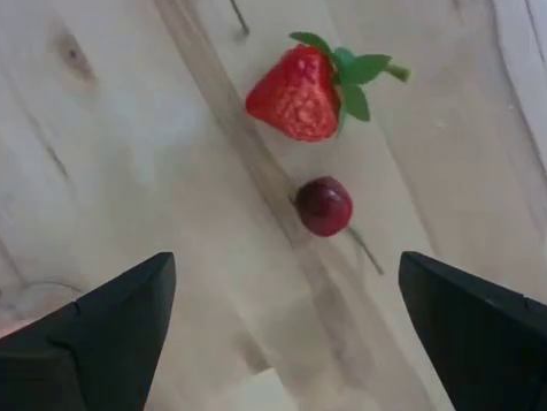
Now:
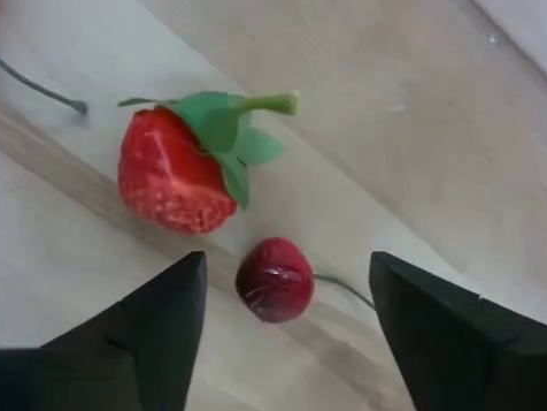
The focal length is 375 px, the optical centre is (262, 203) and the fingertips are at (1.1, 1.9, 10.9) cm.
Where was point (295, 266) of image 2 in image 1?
[345, 197]
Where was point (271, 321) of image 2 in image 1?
[311, 231]
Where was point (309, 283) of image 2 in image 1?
[350, 213]
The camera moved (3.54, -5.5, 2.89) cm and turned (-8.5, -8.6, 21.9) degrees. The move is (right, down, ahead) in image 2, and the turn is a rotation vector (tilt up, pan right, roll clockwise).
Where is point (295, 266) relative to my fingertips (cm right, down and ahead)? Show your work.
Match in image 1: (345, 197)
Lens distortion: small
Without the rotation = (345, 197) rotated by (8.5, 8.6, -21.9) degrees = (388, 97)
Disparity in y = 97 - 266 = -169 px
Pixels from centre = 97 - 203 = -106 px
Depth = (focal length * move down - pixels from centre * move ahead) / disparity = (375 * (-5.5) - (-106) * 2.89) / (-169) = (-2062.5 - (-306.34)) / (-169) = -1756.16 / (-169) = 10.4 cm
Right of the camera = (x - centre x) * depth / focal length = (295 - 262) * 10.4 / 375 = 0.9 cm
Down from the camera = (y - centre y) * depth / focal length = (266 - 203) * 10.4 / 375 = 1.7 cm
Offset = (right, down, depth) - fingertips = (0.9, 1.7, 10.4) - (1.1, 1.9, 10.9) = (-0.2, -0.2, -0.5) cm
Between the fingers? yes
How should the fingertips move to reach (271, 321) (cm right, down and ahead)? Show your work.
Match in image 1: (311, 231)
Lens distortion: small
Without the rotation = (311, 231) rotated by (8.5, 8.6, -21.9) degrees = (365, 145)
Disparity in y = 145 - 321 = -176 px
Pixels from centre = 145 - 203 = -58 px
Depth = (focal length * move down - pixels from centre * move ahead) / disparity = (375 * (-5.5) - (-58) * 2.89) / (-176) = (-2062.5 - (-167.62)) / (-176) = -1894.88 / (-176) = 10.8 cm
Right of the camera = (x - centre x) * depth / focal length = (271 - 262) * 10.8 / 375 = 0.3 cm
Down from the camera = (y - centre y) * depth / focal length = (321 - 203) * 10.8 / 375 = 3.4 cm
Offset = (right, down, depth) - fingertips = (0.3, 3.4, 10.8) - (1.1, 1.9, 10.9) = (-0.8, 1.5, -0.1) cm
Between the fingers? maybe
